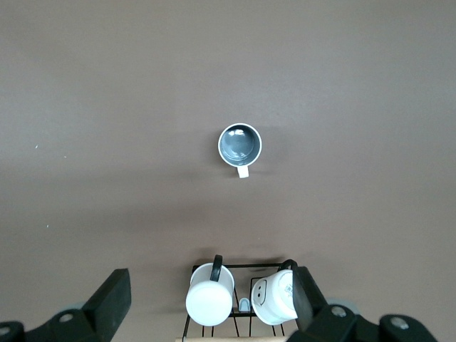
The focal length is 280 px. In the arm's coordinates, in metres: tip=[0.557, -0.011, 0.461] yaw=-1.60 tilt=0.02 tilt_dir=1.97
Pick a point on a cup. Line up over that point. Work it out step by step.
Cup: at (209, 296)
Where the gripper would land: (226, 173)
Gap right in the picture ≈ -0.030 m
Gap up in the picture ≈ -0.196 m
Picture right, in the arm's axes = (cos(yaw), sin(yaw)) = (cos(-1.60), sin(-1.60)) = (-0.029, -1.000)
Picture up, in the arm's axes = (-sin(yaw), cos(yaw)) = (1.000, -0.029)
Move = gap right × picture right + gap up × picture up = -0.030 × (-0.029, -1.000) + (-0.196) × (1.000, -0.029) = (-0.195, 0.036) m
Target = tip + move = (0.557, -0.011) + (-0.195, 0.036) = (0.362, 0.025) m
Distance to move = √((-0.195)² + 0.036²) = 0.198 m
Lined up before moving (within 0.02 m)? 0.198 ≥ 0.02, so no
